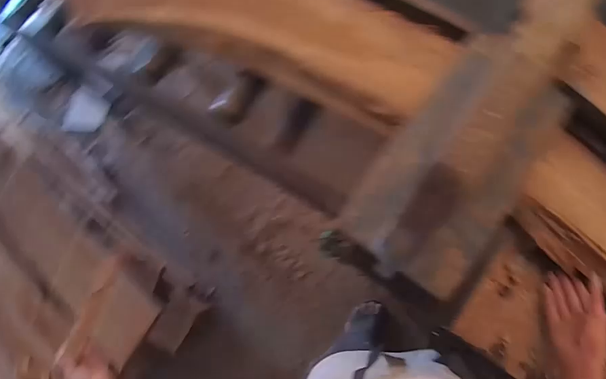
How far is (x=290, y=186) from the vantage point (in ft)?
2.29

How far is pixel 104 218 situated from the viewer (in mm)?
1436

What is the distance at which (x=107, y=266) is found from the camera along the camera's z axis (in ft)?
4.22

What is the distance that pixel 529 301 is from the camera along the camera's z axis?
550 mm

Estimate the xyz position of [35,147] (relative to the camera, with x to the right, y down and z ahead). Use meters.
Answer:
(-1.167, -0.260, 1.555)

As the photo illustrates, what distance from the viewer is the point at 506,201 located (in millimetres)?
529

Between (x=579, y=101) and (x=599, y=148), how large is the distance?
8.2cm

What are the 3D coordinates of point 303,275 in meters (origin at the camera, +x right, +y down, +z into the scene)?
(0.003, 0.320, 1.526)

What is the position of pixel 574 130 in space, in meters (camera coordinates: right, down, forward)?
(0.406, -0.116, 0.542)

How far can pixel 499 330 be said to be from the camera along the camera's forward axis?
1.830 feet

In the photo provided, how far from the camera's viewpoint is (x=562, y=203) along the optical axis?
0.53 m

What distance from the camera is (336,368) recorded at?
1.984 ft

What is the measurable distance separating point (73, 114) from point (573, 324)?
7.196ft

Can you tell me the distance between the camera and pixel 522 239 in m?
0.57
